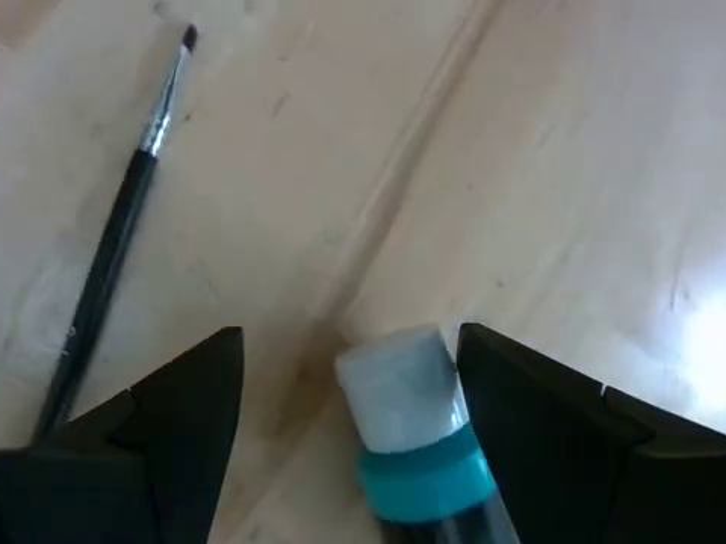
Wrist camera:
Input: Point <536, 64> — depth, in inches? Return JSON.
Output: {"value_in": 6.5}
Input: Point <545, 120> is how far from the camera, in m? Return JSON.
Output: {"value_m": 0.164}
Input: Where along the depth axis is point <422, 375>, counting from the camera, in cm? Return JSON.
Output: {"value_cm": 10.7}
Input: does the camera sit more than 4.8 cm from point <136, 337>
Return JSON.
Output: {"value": true}
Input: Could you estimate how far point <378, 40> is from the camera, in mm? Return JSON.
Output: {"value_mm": 146}
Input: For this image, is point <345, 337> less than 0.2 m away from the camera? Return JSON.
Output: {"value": true}
